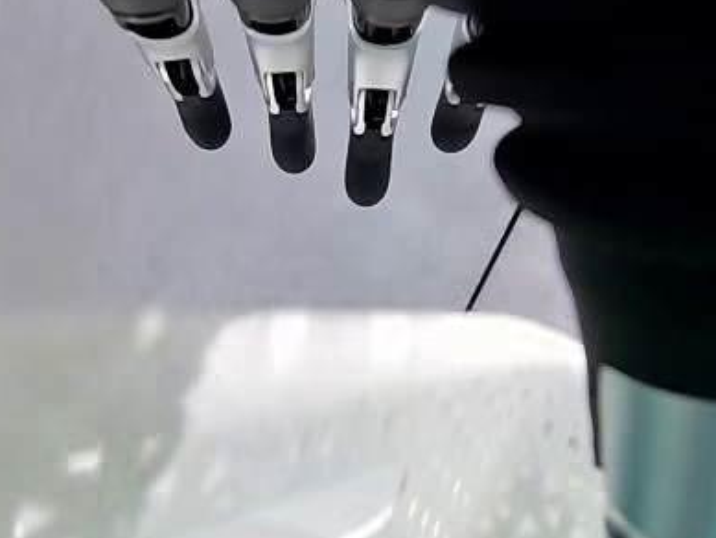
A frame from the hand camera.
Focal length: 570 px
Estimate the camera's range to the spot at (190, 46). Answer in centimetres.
14.0
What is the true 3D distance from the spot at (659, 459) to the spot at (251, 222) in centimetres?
49.3
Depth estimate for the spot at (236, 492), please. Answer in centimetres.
16.5
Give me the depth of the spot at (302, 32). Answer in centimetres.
14.5
